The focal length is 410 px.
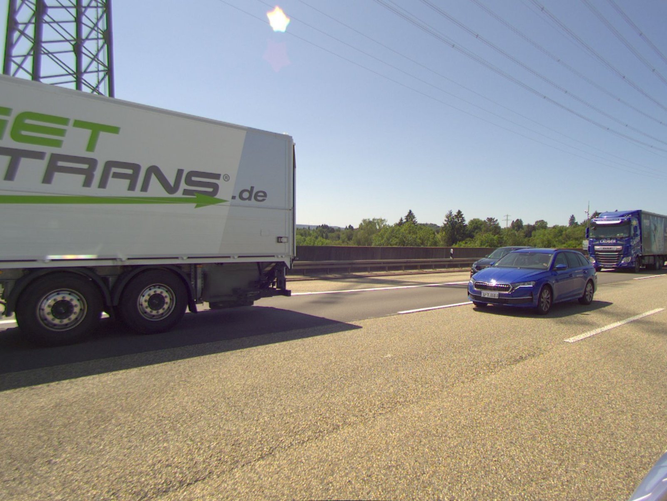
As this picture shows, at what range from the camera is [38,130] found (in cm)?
592

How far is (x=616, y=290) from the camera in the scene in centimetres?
1409

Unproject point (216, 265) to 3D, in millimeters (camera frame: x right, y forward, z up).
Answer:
(-2637, 9412, -318)

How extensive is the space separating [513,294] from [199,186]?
6823 mm

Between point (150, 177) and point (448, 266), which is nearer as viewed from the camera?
point (150, 177)

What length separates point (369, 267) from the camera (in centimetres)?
2234

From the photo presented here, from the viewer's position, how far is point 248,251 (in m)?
7.98

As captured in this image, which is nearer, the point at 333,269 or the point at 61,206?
the point at 61,206

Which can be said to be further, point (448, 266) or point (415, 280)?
point (448, 266)

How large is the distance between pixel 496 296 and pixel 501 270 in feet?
2.14

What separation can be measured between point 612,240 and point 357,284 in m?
19.5

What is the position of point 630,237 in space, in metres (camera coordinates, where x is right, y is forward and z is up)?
(18.37, 24.99, 0.78)

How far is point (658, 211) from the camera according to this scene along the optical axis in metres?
28.4

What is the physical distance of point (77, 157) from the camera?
6211 millimetres

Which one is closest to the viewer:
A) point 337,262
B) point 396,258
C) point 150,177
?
point 150,177

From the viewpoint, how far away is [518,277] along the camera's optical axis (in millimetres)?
9069

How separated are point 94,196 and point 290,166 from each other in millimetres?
3586

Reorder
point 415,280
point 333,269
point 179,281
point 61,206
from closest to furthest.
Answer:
point 61,206 < point 179,281 < point 415,280 < point 333,269

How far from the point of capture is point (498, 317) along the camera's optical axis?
8.64 meters

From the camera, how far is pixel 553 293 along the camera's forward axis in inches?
368

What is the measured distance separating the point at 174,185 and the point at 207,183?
584 mm

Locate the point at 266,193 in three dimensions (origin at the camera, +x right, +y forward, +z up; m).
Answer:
(-1.32, 8.20, 1.07)

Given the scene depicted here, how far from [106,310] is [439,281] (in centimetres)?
1264
